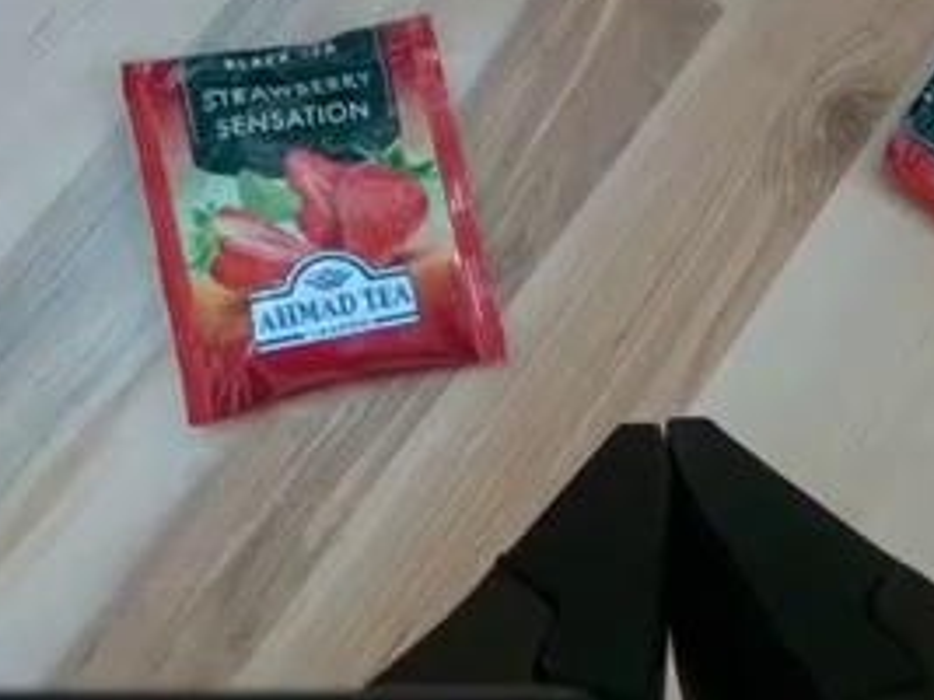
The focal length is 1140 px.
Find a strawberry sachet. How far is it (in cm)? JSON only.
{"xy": [292, 134], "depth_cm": 23.2}
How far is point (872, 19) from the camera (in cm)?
26.2
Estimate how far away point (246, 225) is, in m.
0.227
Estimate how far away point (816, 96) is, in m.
0.256
